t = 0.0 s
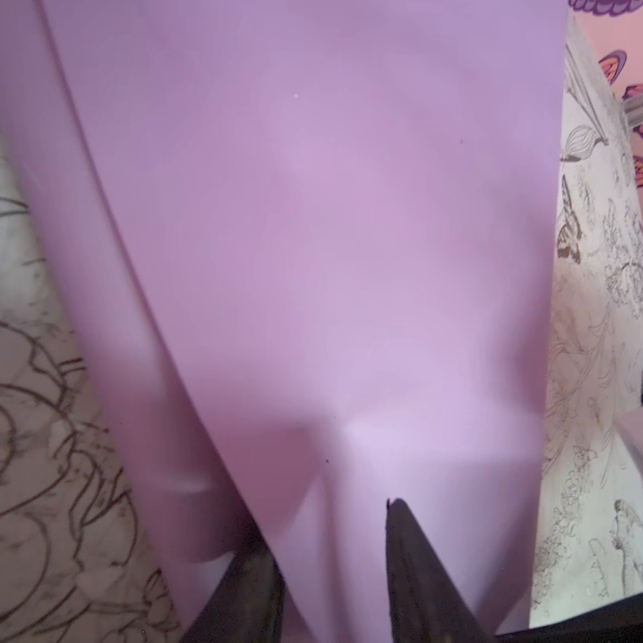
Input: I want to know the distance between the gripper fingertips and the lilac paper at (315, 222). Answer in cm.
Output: 7.7 cm
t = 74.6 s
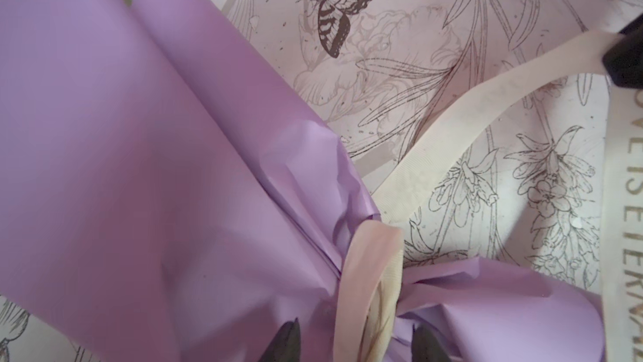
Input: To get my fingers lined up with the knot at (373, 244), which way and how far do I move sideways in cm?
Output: right: 0.9 cm
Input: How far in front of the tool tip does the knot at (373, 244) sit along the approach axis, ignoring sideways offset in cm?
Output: 3.0 cm
